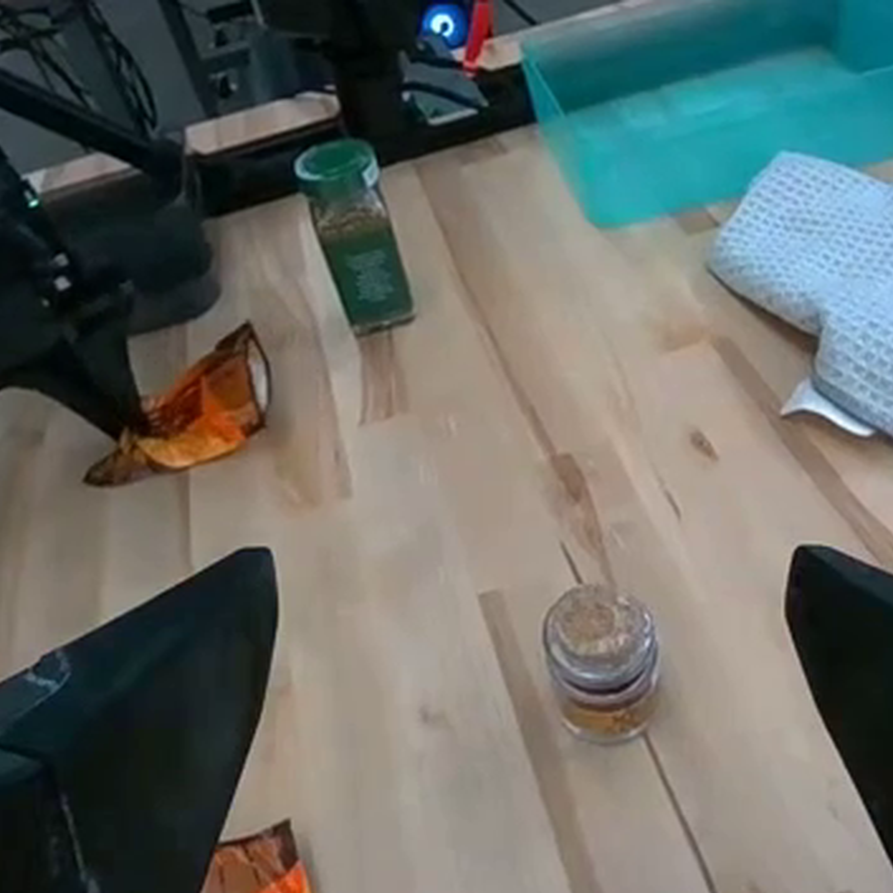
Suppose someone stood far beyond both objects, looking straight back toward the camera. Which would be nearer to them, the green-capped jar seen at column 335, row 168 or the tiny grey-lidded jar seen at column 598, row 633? the green-capped jar
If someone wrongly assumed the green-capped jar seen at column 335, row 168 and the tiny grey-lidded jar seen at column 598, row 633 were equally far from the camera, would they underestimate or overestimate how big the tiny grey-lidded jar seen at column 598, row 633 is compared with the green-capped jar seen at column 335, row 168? overestimate
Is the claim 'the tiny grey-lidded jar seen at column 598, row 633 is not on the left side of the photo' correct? yes
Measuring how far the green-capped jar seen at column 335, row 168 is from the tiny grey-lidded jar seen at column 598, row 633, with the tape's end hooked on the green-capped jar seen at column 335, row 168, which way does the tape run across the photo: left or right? right
